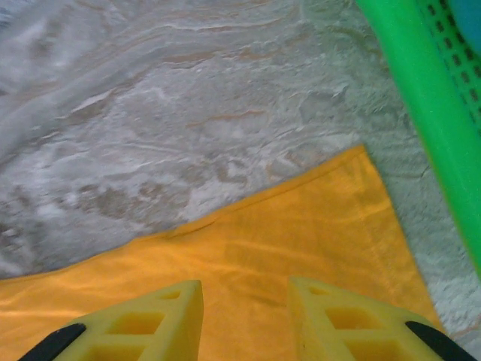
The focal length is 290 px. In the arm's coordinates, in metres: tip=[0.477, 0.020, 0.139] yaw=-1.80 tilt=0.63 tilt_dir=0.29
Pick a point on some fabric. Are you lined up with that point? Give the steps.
Fabric: at (325, 226)
Spot straight below the gripper: (302, 246)
Gap right in the picture ≈ 0.016 m
Gap up in the picture ≈ 0.014 m
Picture right, in the arm's axes = (cos(yaw), sin(yaw)) = (cos(-1.80), sin(-1.80)) = (-0.227, -0.974)
Picture up, in the arm's axes = (-sin(yaw), cos(yaw)) = (0.974, -0.227)
Move = gap right · picture right + gap up · picture up = 0.016 · (-0.227, -0.974) + 0.014 · (0.974, -0.227) = (0.010, -0.019) m
Target = tip + move = (0.477, 0.020) + (0.010, -0.019) = (0.487, 0.001) m
Distance to move = √(0.010² + (-0.019)²) = 0.021 m
Lined up (within 0.02 m)? 0.021 ≥ 0.02, so no
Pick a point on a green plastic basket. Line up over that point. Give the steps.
Green plastic basket: at (434, 67)
Spot straight below the gripper: (302, 246)
Gap right in the picture ≈ 0.062 m
Gap up in the picture ≈ 0.073 m
Picture right, in the arm's axes = (cos(yaw), sin(yaw)) = (cos(-1.80), sin(-1.80)) = (-0.227, -0.974)
Picture up, in the arm's axes = (-sin(yaw), cos(yaw)) = (0.974, -0.227)
Move = gap right · picture right + gap up · picture up = 0.062 · (-0.227, -0.974) + 0.073 · (0.974, -0.227) = (0.057, -0.077) m
Target = tip + move = (0.477, 0.020) + (0.057, -0.077) = (0.534, -0.057) m
Distance to move = √(0.057² + (-0.077)²) = 0.096 m
Lined up before the move (within 0.02 m)? 0.096 ≥ 0.02, so no
